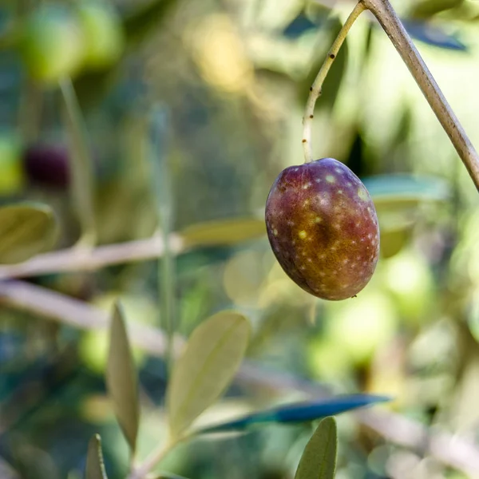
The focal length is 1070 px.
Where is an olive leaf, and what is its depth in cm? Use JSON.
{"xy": [79, 161], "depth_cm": 25.0}
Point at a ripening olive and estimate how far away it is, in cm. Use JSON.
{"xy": [323, 228], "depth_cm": 15.2}
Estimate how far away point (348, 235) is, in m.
0.153
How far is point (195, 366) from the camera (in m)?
0.185
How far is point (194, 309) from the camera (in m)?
0.355
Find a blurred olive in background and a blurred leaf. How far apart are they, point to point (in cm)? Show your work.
Blurred olive in background: pixel (52, 44), depth ≈ 29.4 cm
Blurred leaf: pixel (299, 412), depth ≈ 18.9 cm
Offset across the image ≈ 10.5 cm
Depth offset = 29.4 - 18.9 = 10.5 cm
Total distance = sqrt(offset across the image^2 + depth offset^2) = sqrt(10.5^2 + 10.5^2) = 14.8 cm
